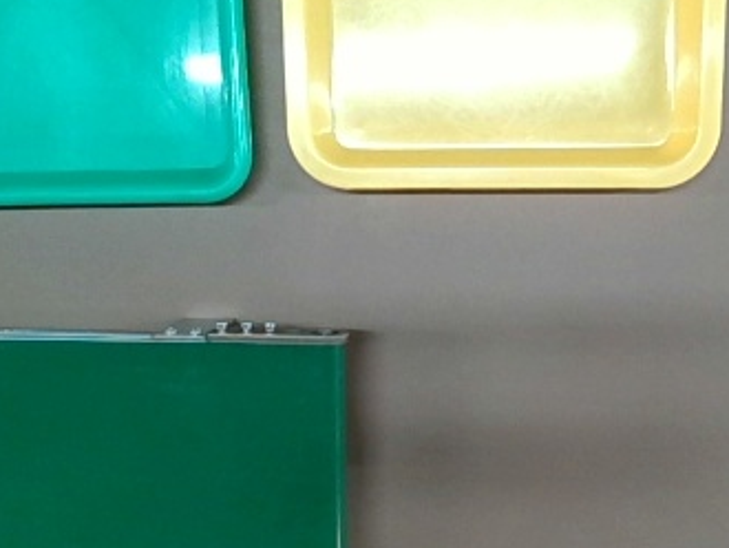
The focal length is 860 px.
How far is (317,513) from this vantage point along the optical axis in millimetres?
524

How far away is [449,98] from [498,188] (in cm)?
6.7

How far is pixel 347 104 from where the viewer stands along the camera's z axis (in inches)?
21.90

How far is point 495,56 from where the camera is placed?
21.19 inches

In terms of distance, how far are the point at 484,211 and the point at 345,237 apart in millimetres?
92

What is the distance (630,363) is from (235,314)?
0.265 m

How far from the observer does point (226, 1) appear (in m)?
0.545

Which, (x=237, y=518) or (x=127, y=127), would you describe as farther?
(x=127, y=127)

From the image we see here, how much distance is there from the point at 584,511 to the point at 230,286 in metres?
0.283

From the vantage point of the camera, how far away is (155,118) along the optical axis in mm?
576

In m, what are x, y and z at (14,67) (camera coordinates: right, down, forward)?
(-0.221, -0.131, 0.586)

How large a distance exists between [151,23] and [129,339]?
201mm

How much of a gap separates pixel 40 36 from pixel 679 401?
0.475 metres

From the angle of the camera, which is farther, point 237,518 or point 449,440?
point 449,440

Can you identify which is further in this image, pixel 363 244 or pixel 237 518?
pixel 363 244

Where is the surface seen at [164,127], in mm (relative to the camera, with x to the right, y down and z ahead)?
(-126, -93, 575)

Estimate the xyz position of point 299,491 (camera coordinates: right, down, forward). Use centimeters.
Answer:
(-3.9, 13.3, 52.3)

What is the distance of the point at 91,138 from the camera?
22.99 inches

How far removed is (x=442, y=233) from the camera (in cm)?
55.6

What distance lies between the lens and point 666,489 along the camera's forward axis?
21.78 inches

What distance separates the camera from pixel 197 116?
571mm
